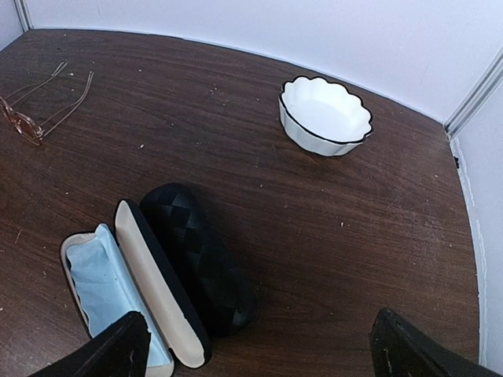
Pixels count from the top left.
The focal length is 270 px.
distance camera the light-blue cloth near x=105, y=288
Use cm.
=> 21 centimetres
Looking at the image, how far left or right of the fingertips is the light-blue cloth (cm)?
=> left 14 centimetres
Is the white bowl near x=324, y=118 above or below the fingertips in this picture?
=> above
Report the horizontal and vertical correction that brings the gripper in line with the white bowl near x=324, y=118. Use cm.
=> right 10 centimetres; up 3 centimetres
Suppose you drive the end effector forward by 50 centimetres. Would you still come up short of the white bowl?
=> no
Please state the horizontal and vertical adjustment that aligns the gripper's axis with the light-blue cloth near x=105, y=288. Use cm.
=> left 14 centimetres; down 8 centimetres
